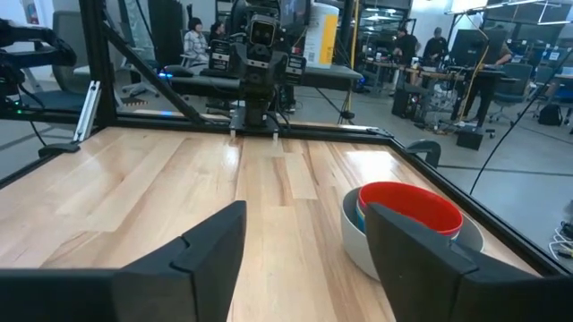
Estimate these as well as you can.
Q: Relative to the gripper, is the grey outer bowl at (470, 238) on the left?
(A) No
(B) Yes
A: (A) No
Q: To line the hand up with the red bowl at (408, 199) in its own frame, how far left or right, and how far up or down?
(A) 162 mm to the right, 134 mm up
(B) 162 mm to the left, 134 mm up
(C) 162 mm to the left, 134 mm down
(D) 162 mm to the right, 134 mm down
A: (D) 162 mm to the right, 134 mm down
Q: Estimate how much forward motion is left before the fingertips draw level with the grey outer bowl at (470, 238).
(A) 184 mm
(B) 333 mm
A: (A) 184 mm
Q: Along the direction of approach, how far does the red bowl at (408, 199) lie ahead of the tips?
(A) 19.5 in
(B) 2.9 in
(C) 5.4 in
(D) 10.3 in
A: (D) 10.3 in
